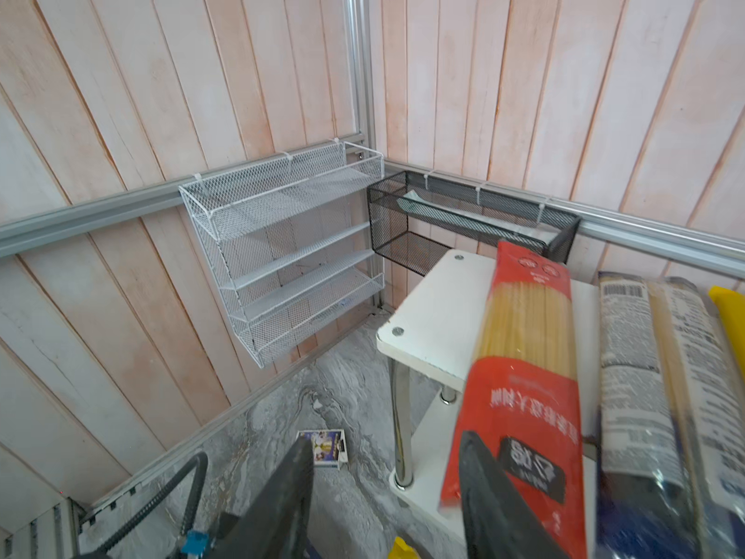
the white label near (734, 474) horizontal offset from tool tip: 20 cm to the right
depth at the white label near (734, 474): 18 cm
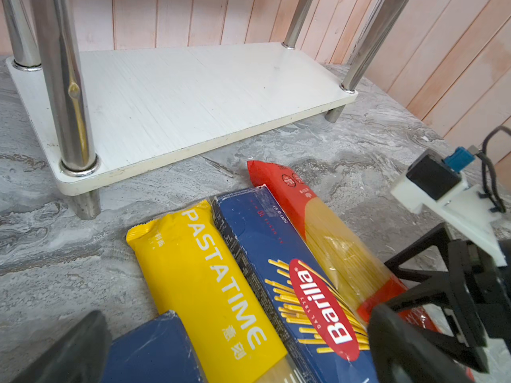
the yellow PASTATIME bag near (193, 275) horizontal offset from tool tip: 4 cm to the left
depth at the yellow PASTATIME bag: 23 cm
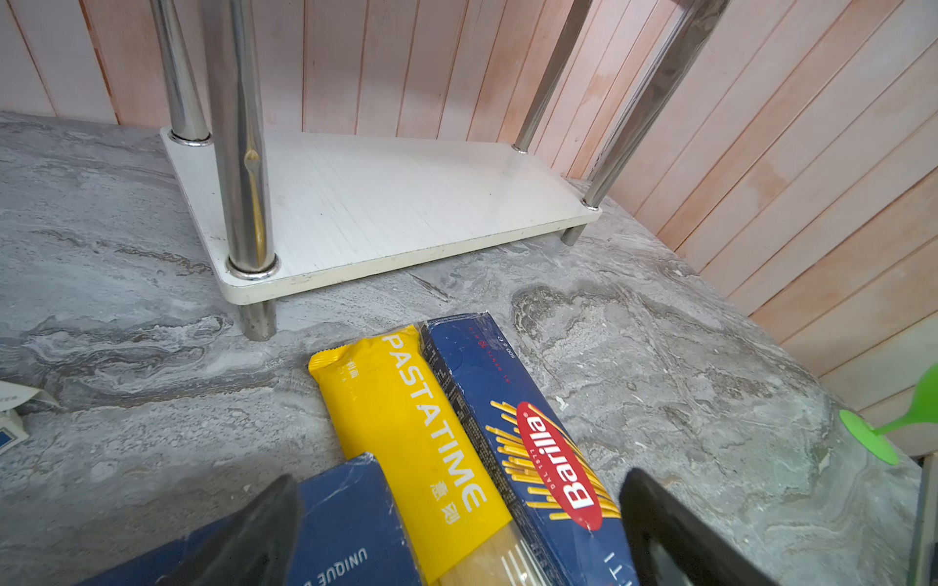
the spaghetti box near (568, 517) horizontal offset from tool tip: 7 cm to the right
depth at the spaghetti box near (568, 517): 20 cm
